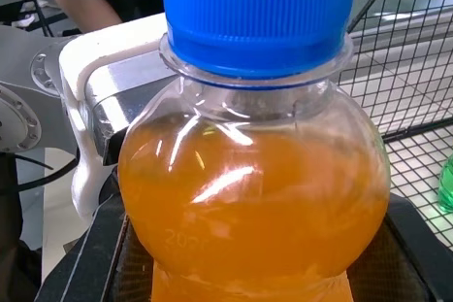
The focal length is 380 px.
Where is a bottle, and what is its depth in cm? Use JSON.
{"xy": [254, 167], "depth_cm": 6.2}
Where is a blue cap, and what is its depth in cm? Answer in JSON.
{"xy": [259, 31], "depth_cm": 5.3}
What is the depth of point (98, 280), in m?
0.062
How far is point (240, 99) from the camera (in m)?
0.061
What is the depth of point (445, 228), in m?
0.278
